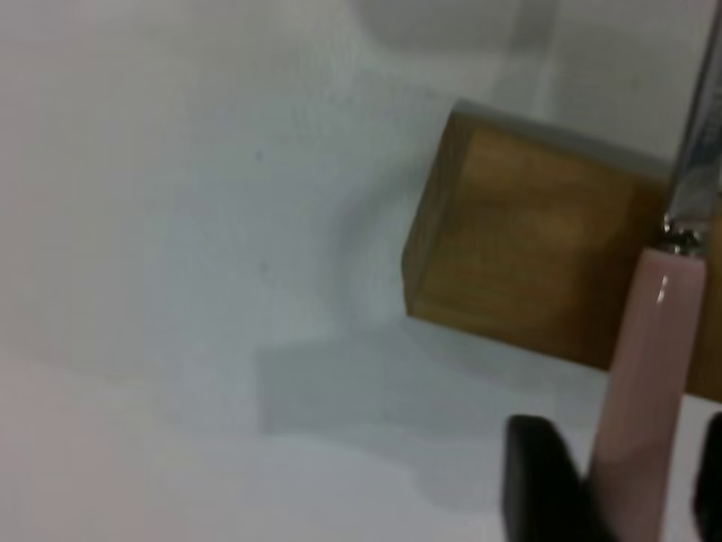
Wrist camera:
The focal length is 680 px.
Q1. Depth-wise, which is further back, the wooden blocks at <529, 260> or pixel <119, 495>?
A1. pixel <119, 495>

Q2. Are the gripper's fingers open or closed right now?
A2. They look closed around a pink handle.

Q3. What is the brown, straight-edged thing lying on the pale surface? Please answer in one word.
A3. Block

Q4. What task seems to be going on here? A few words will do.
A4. Picking up or placing a pink-handled metal tool

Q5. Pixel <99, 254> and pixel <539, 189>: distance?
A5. 3.6 inches

